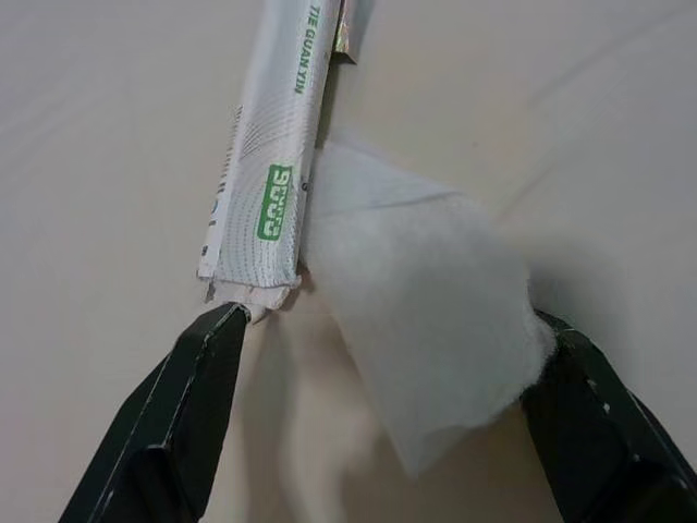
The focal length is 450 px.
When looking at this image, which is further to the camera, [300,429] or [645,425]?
[300,429]

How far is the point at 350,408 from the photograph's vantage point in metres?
0.12

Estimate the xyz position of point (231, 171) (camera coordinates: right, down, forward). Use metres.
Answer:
(-0.034, -0.025, 0.125)

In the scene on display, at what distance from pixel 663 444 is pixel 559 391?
0.02 m

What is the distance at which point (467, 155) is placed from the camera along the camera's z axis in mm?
129

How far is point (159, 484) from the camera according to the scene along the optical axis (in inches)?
2.70

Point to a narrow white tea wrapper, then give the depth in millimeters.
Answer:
(266, 184), 119 millimeters

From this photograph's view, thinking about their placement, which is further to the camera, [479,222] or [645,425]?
[479,222]

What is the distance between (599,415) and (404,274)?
0.05 meters

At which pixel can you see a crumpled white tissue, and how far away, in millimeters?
[437,315], 95 millimeters

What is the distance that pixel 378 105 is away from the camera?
0.493 ft

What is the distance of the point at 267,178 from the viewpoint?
0.12 metres

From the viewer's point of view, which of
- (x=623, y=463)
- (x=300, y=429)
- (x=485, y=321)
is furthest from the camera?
(x=300, y=429)

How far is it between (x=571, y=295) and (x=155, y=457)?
0.09m

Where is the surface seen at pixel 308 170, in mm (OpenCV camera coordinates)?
(-12, -25, 122)

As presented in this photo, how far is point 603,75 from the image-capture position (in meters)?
0.12

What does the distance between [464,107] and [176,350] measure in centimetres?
10.8

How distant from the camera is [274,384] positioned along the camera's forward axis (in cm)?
13.4

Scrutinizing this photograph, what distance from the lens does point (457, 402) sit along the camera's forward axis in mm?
87
